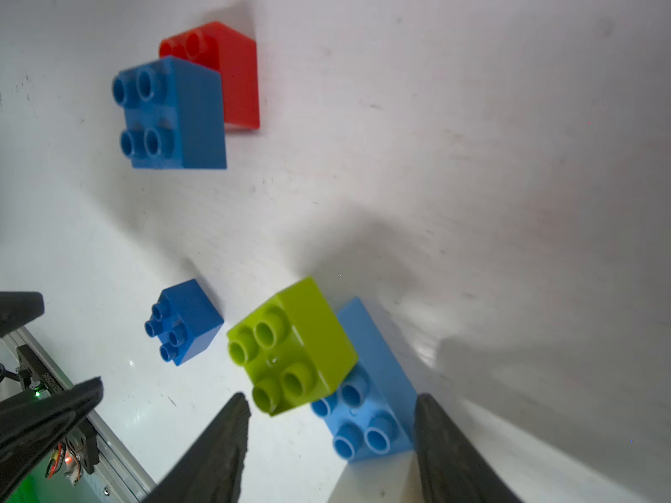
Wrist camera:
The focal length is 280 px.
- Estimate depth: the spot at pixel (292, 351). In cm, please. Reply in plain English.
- It's 8.6 centimeters away.
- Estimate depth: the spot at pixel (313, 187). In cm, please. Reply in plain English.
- It's 11.0 centimeters away.
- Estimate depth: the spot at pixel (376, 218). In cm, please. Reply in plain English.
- It's 10.2 centimeters away.
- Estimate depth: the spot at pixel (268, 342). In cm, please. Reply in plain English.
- It's 8.8 centimeters away.
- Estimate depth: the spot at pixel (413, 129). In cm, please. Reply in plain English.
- It's 9.0 centimeters away.
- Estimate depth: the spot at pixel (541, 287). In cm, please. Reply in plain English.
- It's 8.6 centimeters away.
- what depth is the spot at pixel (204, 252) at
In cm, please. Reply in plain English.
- Around 15.0 centimeters.
